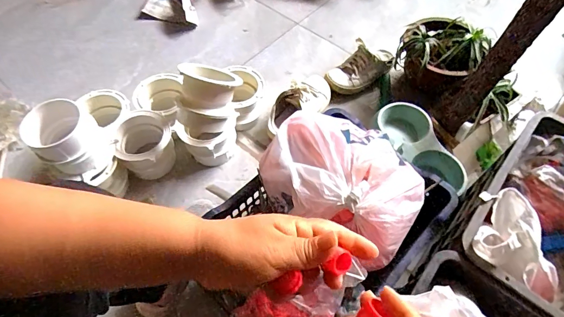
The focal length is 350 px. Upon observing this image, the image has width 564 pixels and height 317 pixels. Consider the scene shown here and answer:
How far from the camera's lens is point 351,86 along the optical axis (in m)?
1.046

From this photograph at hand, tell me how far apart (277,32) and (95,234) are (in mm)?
1089

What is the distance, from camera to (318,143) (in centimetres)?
57.8

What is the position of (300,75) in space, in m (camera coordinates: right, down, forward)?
(0.058, -0.259, 1.088)

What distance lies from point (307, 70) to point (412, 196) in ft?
2.122

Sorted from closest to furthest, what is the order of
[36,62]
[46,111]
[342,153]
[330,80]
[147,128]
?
[342,153] → [46,111] → [147,128] → [330,80] → [36,62]

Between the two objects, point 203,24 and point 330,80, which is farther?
point 203,24

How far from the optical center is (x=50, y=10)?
1256mm

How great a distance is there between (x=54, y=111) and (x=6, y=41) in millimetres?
773

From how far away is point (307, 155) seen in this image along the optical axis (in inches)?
24.10

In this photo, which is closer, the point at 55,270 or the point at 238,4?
the point at 55,270

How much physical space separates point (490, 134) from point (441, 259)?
1.747 ft

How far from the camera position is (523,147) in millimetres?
645

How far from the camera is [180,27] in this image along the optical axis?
118.8 centimetres

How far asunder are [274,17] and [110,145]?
2.455 ft

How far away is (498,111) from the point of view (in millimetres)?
922

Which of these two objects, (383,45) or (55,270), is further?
(383,45)

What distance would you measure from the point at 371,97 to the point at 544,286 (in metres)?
0.654

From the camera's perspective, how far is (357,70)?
3.376ft

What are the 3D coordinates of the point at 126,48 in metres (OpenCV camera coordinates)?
(-0.513, -0.363, 1.150)

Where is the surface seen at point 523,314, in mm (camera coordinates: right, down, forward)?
(343, 221, 496)

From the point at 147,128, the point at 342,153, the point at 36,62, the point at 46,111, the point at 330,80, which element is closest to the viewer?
the point at 342,153

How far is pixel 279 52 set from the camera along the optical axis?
1117 mm
